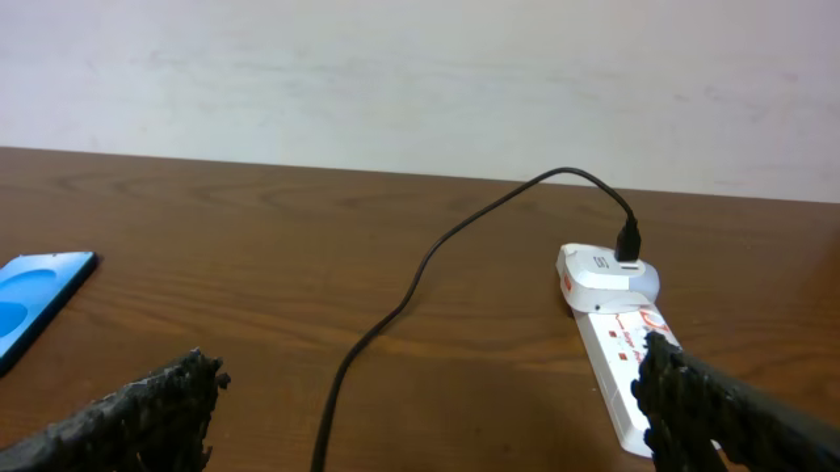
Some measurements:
* **the phone lateral side relative to the gripper:** Left.
* **the phone forward distance from tips along the gripper's axis:** 24 centimetres.
